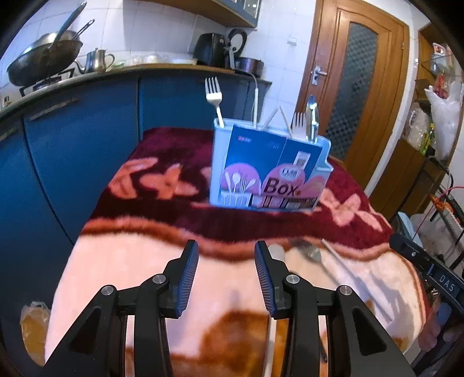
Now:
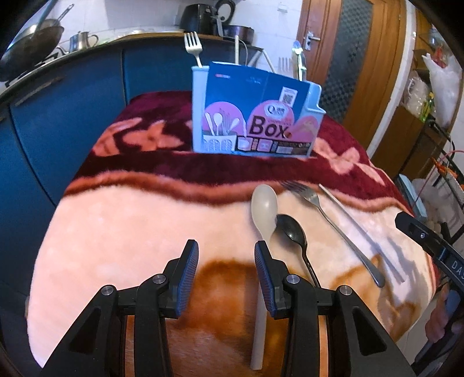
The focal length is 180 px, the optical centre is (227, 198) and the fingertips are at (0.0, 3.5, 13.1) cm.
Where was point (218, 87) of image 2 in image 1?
[239, 149]
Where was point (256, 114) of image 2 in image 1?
[271, 176]
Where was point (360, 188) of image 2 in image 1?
[358, 238]
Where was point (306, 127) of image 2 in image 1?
[315, 185]
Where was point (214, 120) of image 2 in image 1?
[233, 179]
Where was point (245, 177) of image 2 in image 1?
[257, 234]
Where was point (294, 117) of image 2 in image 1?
[305, 177]
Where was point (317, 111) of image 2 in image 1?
[326, 170]
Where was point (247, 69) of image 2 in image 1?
[266, 134]
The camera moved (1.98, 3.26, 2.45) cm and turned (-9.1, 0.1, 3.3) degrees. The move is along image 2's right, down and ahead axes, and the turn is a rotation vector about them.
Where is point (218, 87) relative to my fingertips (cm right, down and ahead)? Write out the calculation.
Match in image 1: (239, 149)
Lens distortion: too large to triangulate
Depth by eye ≈ 17.2 cm
Right of the camera ≈ -1.0 cm
Down from the camera ≈ -12.4 cm
Offset = (right, down, depth) − fingertips = (-1.0, -12.4, 17.2) − (0.0, 3.5, 13.1) = (-1.0, -15.9, 4.1) cm
Would the fingertips close on that exact spot? no
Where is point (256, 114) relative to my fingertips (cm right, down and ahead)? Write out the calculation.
Match in image 1: (271, 176)
Lens distortion: too large to triangulate
Depth by eye ≈ 19.6 cm
Right of the camera ≈ 3.4 cm
Down from the camera ≈ -10.0 cm
Offset = (right, down, depth) − fingertips = (3.4, -10.0, 19.6) − (0.0, 3.5, 13.1) = (3.4, -13.5, 6.5) cm
Would the fingertips close on that exact spot? no
